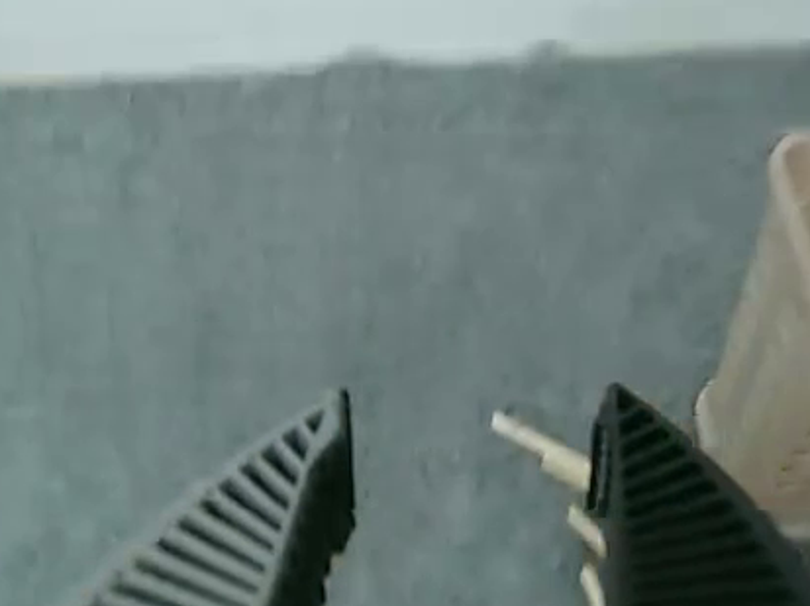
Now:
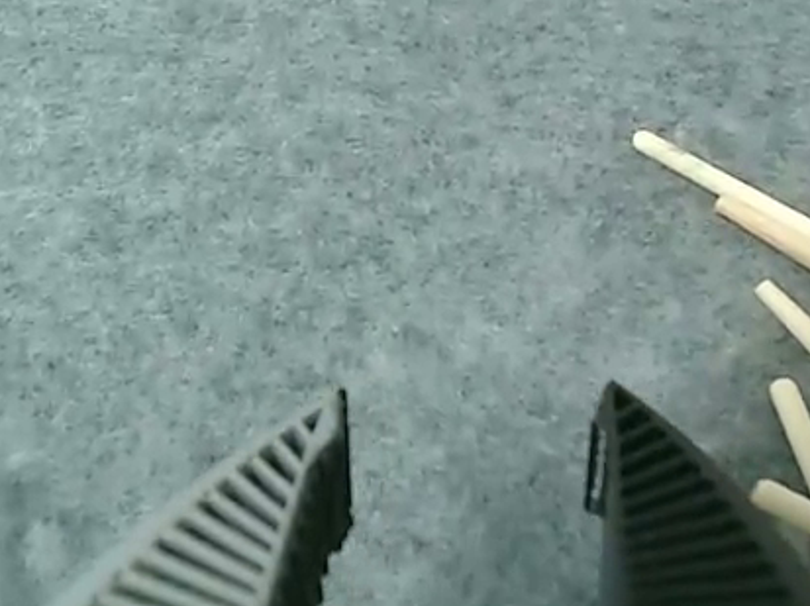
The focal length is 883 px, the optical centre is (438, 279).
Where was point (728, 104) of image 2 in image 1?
[543, 392]
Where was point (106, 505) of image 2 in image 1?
out of view
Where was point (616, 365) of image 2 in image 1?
[496, 573]
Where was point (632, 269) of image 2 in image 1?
[498, 510]
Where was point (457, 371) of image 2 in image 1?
[406, 589]
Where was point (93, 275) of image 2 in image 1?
hidden
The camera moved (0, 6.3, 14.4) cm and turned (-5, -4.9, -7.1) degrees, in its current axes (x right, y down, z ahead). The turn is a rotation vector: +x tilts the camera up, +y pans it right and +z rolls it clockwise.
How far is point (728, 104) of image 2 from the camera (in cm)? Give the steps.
In image 1: (543, 392)
Lens distortion: small
Corrected for the turn = (543, 392) rotated by (5, 4.9, 7.1) degrees = (609, 332)
Parallax in y = 332 − 104 = 228 px
Pixels from centre = 332 − 279 = 53 px
Depth = (focal length × move down − pixels from centre × move ahead) ÷ parallax = (883 × 6.3 − 53 × 14.4) ÷ 228 = (5562.9 − 763.2) ÷ 228 = 4799.7 ÷ 228 = 21.1 cm
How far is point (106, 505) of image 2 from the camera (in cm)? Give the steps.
In image 1: out of view, so can't triangulate
Estimated depth ≈ 17.7 cm
